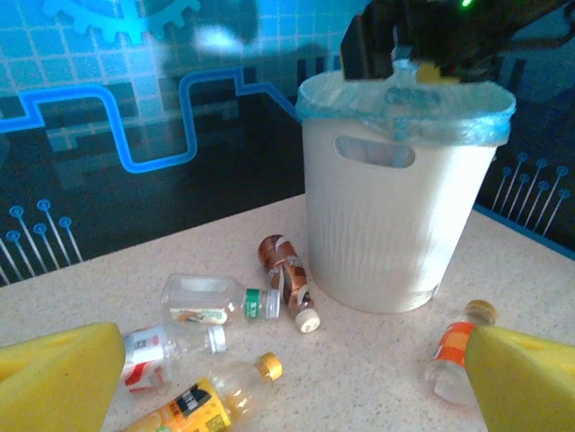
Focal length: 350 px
The spot at pixel (124, 68) and the yellow-labelled bottle at (184, 407): which of them is farther from the lens? Reply in plain English. -> Comparing the yellow-labelled bottle at (184, 407) and the spot at pixel (124, 68), the more distant object is the spot at pixel (124, 68).
What is the depth value of the bin at (395, 216)? Round it. Reply in plain English. -> Measured from the camera, the bin at (395, 216) is 41 cm away.
between the spot at pixel (128, 197) and the brown bottle at (282, 274) which is further from camera
Reply in plain English. -> Of the two, the spot at pixel (128, 197) and the brown bottle at (282, 274), the farther is the spot at pixel (128, 197).
Give me the depth of the spot at pixel (73, 169). Round it. Reply in plain English. -> Along the camera's viewing axis, the spot at pixel (73, 169) is 55 cm out.
I want to know how far the bin at (395, 216) is from the yellow-labelled bottle at (184, 407). Round it. Reply in plain English. -> The straight-line distance between the bin at (395, 216) and the yellow-labelled bottle at (184, 407) is 31 cm.
